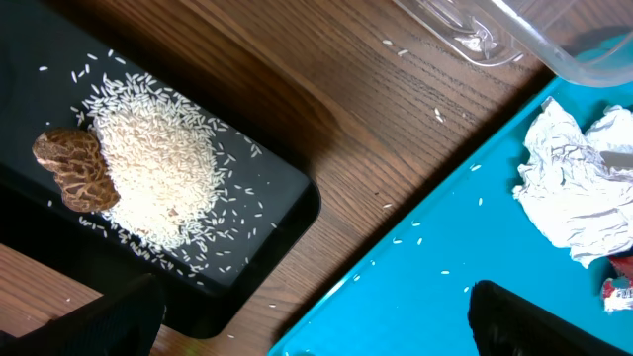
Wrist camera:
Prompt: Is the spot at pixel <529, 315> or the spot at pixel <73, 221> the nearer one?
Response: The spot at pixel <529, 315>

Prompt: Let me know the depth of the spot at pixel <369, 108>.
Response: 0.219 metres

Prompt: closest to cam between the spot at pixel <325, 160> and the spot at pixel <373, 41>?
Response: The spot at pixel <373, 41>

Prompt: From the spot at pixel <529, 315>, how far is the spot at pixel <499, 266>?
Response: 0.219 metres

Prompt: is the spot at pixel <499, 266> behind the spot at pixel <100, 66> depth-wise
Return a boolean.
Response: True

